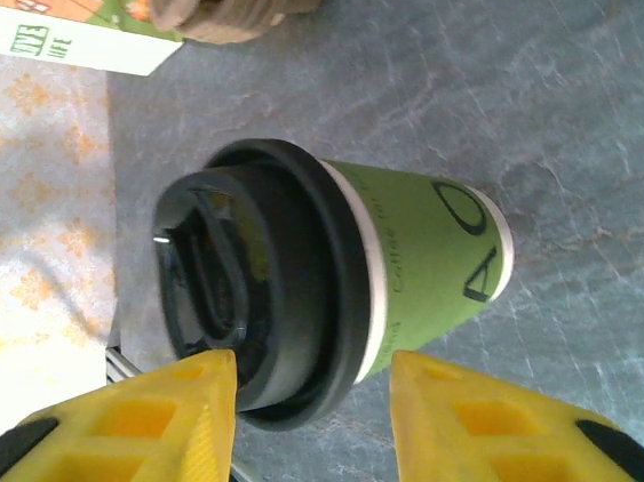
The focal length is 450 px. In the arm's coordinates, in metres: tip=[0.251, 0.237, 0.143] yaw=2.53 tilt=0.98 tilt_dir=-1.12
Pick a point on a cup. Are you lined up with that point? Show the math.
Cup: at (400, 259)
Going straight down, the gripper lands at: (577, 288)
Offset right in the image ≈ -0.013 m
Offset up in the image ≈ 0.017 m
Image right, in the arm's axes = (cos(yaw), sin(yaw)) = (cos(2.53), sin(2.53)) = (-0.819, 0.574)
Image up, in the arm's axes = (-sin(yaw), cos(yaw)) = (-0.574, -0.819)
Move = offset right × image right + offset up × image up = -0.013 × (-0.819, 0.574) + 0.017 × (-0.574, -0.819) = (0.001, -0.021) m
New position = tip + move = (0.251, 0.237) + (0.001, -0.021) = (0.252, 0.216) m
Length of the move = √(0.001² + (-0.021)²) = 0.021 m
Lined up (within 0.02 m)? 0.021 ≥ 0.02, so no
